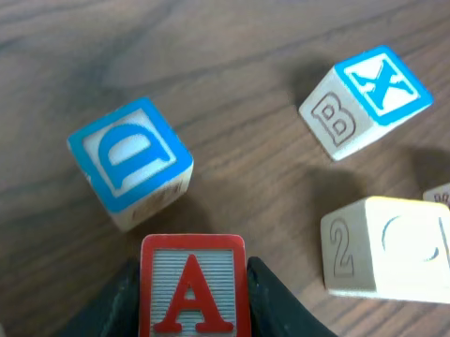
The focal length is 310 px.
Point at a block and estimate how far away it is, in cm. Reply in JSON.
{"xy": [131, 153], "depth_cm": 9.3}
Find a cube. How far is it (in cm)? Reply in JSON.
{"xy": [391, 254], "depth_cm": 9.0}
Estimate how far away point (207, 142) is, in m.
0.131
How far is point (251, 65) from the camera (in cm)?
14.9
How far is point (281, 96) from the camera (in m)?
0.144
